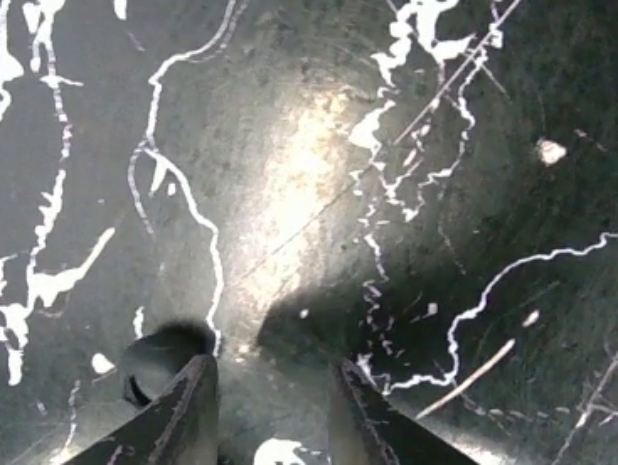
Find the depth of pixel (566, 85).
5.0 in
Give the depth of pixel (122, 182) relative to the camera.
6.5 in
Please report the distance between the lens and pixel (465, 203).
5.4 in
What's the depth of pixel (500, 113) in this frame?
5.2 in
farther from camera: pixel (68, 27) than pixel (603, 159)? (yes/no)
yes
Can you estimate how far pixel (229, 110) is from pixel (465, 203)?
2.2 in
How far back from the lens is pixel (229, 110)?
6.0 in
